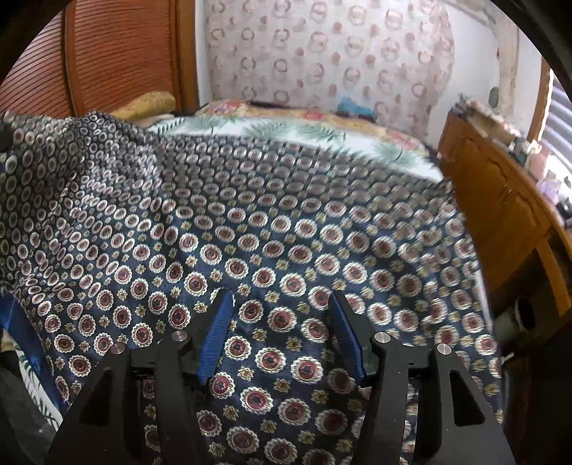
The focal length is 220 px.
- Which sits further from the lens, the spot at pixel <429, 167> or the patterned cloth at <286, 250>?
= spot at pixel <429, 167>
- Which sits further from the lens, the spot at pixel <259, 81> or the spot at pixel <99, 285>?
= spot at pixel <259, 81>
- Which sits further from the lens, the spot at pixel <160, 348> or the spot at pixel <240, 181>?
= spot at pixel <240, 181>
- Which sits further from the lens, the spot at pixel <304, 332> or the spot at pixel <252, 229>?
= spot at pixel <252, 229>
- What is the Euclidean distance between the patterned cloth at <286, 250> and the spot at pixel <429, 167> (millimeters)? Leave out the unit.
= 283
